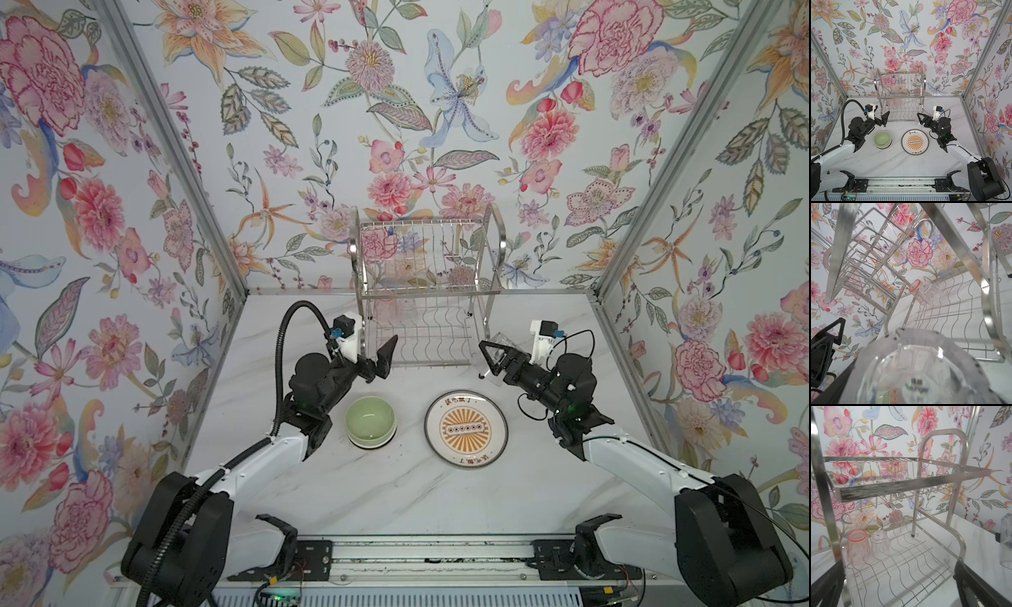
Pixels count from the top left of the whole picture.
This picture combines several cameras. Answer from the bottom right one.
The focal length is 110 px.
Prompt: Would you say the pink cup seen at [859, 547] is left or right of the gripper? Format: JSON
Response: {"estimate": "left"}

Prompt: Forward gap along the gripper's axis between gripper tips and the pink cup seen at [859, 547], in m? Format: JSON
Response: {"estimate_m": 0.183}

